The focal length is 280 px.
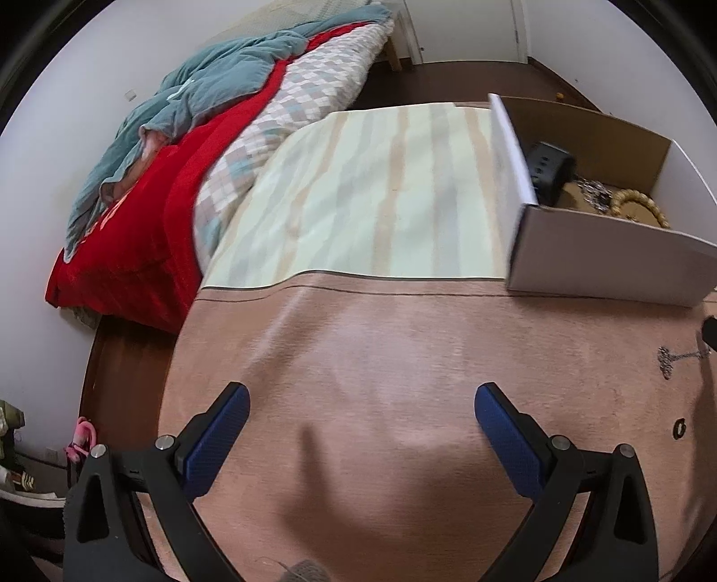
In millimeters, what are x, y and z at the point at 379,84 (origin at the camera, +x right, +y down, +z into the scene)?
(128, -1475, 1412)

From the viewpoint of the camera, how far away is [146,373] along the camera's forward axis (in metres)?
0.842

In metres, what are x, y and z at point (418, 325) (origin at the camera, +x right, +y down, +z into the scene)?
(0.033, 0.013, 0.157)

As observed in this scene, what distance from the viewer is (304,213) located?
22.7cm

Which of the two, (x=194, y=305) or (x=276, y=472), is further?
(x=194, y=305)

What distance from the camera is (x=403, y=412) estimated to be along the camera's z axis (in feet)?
0.451

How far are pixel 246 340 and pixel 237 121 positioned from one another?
14.03 inches

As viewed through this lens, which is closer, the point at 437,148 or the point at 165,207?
the point at 437,148

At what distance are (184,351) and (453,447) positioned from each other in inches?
8.68

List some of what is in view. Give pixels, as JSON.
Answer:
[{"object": "small black ring", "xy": [680, 428]}, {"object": "chain", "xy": [665, 363]}]

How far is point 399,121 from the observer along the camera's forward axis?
264 mm

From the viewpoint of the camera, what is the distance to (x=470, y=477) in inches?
4.37

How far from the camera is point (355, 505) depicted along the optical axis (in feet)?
0.393

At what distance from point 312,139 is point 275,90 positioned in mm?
276

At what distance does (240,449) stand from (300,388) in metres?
0.062

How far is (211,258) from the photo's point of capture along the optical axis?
0.270 meters

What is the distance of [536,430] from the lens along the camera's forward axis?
0.231ft

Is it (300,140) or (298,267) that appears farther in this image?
(300,140)
